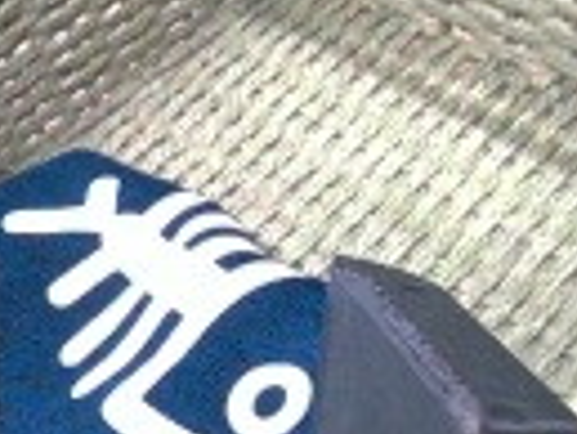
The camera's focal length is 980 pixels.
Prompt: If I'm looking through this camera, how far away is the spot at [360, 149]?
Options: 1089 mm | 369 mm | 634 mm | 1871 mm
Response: 369 mm

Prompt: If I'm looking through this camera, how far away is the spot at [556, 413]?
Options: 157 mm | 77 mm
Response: 77 mm

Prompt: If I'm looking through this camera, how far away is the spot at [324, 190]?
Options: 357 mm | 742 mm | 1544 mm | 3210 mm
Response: 357 mm

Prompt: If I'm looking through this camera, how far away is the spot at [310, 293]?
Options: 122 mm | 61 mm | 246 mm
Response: 246 mm

